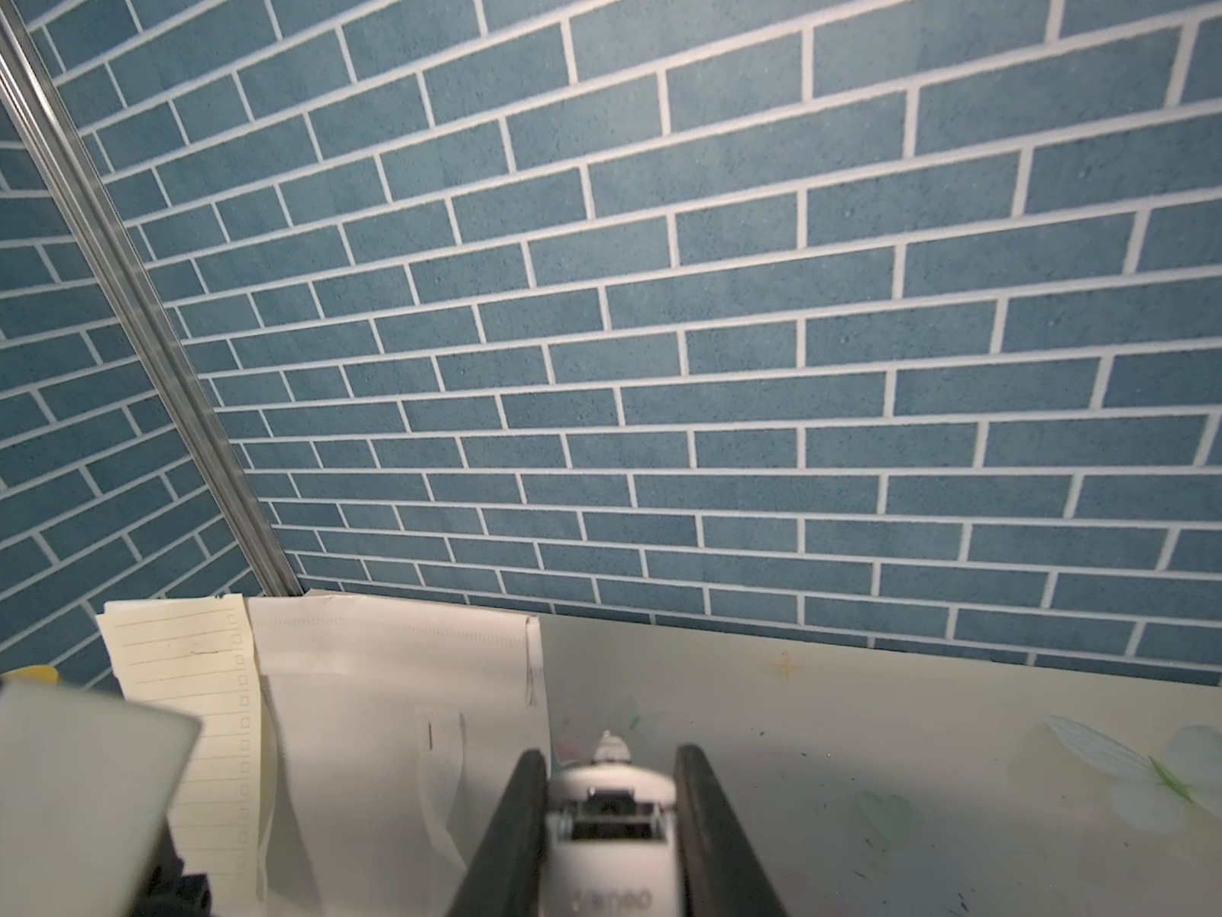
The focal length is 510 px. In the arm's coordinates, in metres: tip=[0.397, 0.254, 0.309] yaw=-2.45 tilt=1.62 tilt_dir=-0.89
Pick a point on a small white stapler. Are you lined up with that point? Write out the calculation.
Small white stapler: at (609, 841)
Spot straight below the gripper: below the picture
Error right in the picture ≈ 0.003 m
Error up in the picture ≈ -0.017 m, ignoring height (the point only appears above the landing spot because of the viewpoint)
Picture right, in the arm's axes = (cos(yaw), sin(yaw)) = (cos(-2.45), sin(-2.45)) = (-0.770, -0.638)
Picture up, in the arm's axes = (-sin(yaw), cos(yaw)) = (0.638, -0.770)
Move = error right * picture right + error up * picture up = 0.003 * (-0.770, -0.638) + (-0.017) * (0.638, -0.770) = (-0.013, 0.011) m
Target = tip + move = (0.397, 0.254) + (-0.013, 0.011) = (0.384, 0.265) m
Length of the move = sqrt((-0.013)^2 + 0.011^2) = 0.017 m
Lined up (within 0.02 m)? 0.017 < 0.02, so yes
